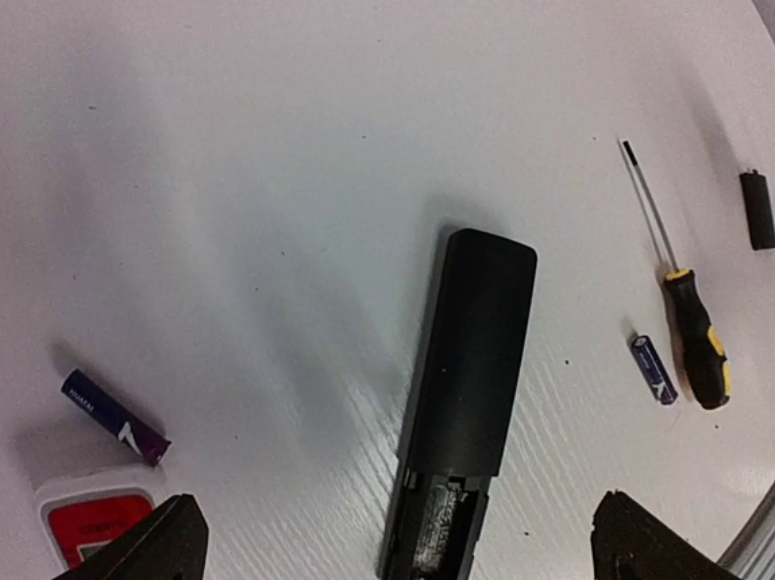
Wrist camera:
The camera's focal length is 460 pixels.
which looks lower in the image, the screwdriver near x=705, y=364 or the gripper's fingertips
the gripper's fingertips
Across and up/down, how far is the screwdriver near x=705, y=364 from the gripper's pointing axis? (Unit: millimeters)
right: 167, down: 37
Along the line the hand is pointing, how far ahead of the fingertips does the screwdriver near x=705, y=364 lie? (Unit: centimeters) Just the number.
11.2
